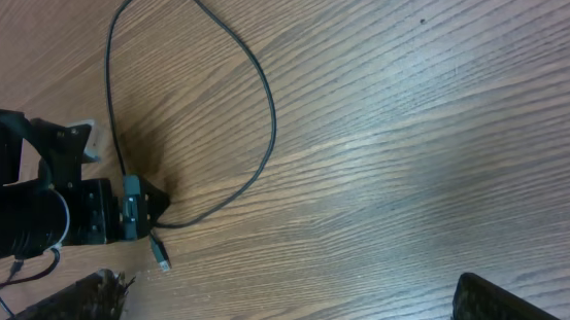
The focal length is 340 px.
Input: How far into the scene is pixel column 235, row 190, counting from the camera?
Output: 38.5 cm
Input: i need the depth for pixel column 197, row 123
Output: 39.5 cm
Input: Straight-line distance, pixel column 235, row 190 to pixel column 75, row 183?
Output: 16.1 cm
Input: Distance of pixel column 300, row 294 from the lens?
Output: 36.9 cm
